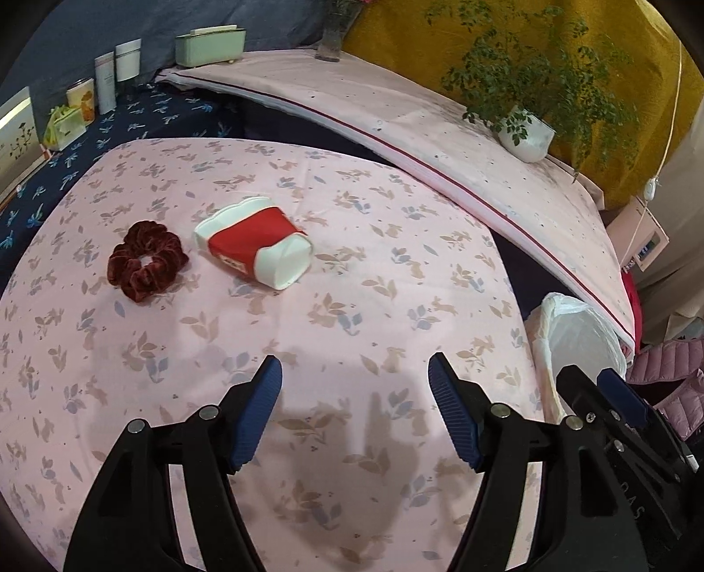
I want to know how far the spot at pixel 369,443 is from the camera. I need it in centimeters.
17.4 cm
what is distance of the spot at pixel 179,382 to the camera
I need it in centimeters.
16.2 cm
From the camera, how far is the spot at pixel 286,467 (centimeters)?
15.1 cm
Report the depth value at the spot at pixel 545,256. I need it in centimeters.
34.8 cm
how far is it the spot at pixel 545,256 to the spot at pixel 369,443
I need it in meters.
0.375 m
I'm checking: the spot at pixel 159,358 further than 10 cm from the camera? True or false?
true
